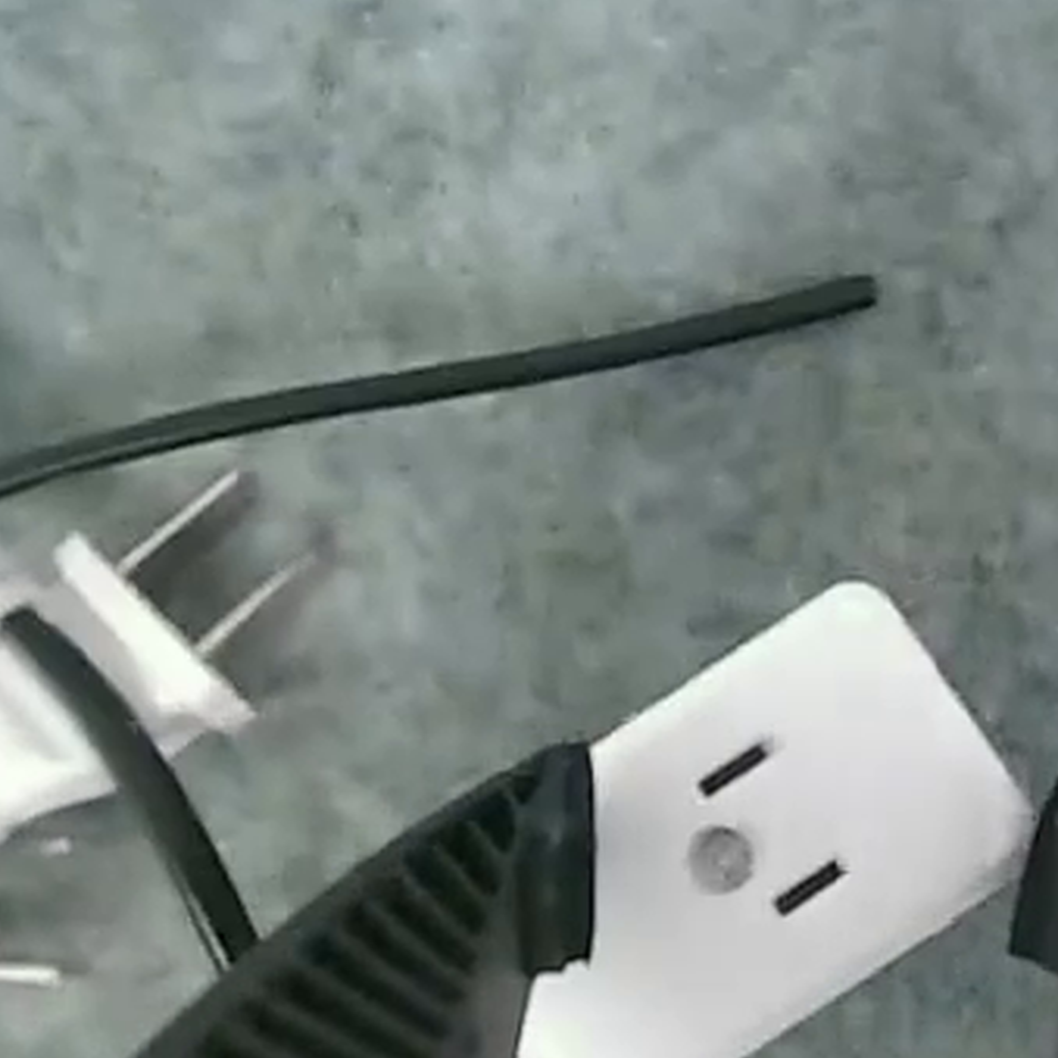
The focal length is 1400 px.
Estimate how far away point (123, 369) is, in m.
0.15
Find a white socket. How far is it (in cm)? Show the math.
Location: (766, 884)
Edge pixels: (630, 723), (820, 1009)
Span in pixels = √((820 - 630)² + (1009 - 723)²) = 343 px
Actual span ≈ 3.0 cm
Distance = focal length × actual span / span in pixels = 1400 × 3.0 / 343 = 12.2 cm
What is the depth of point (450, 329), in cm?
14.9
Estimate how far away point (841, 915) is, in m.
0.12
